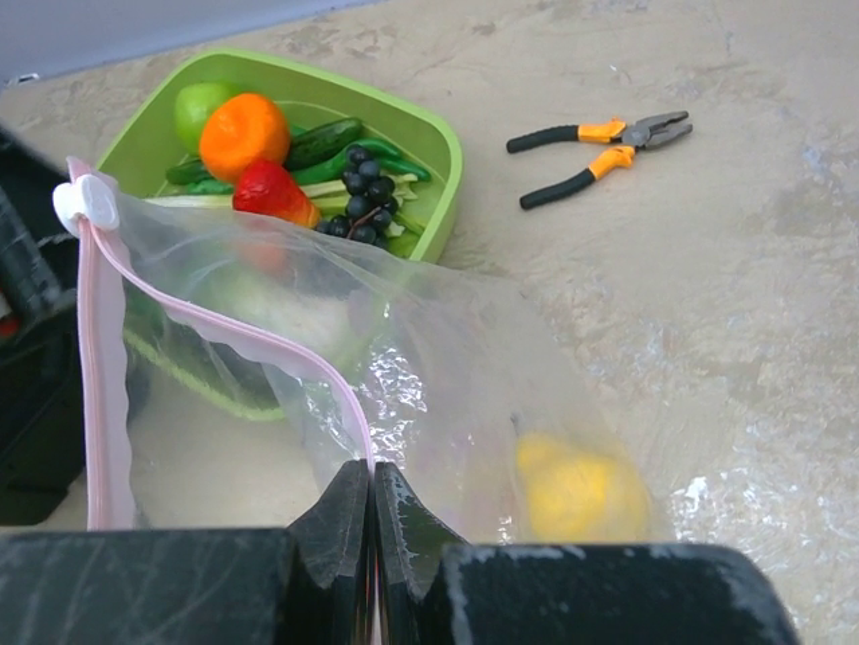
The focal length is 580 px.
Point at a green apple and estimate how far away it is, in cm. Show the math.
Pixel: (201, 97)
Endpoints: (179, 135), (215, 82)
Span in the image = sqrt((215 - 179)^2 + (135 - 82)^2) = 64 px
Physical span ≈ 6.2 cm
Depth = focal length * physical span / span in the image = 580 * 6.2 / 64 = 56.2 cm
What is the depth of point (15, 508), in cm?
50.2
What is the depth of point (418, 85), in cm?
57.4
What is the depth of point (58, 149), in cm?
73.9
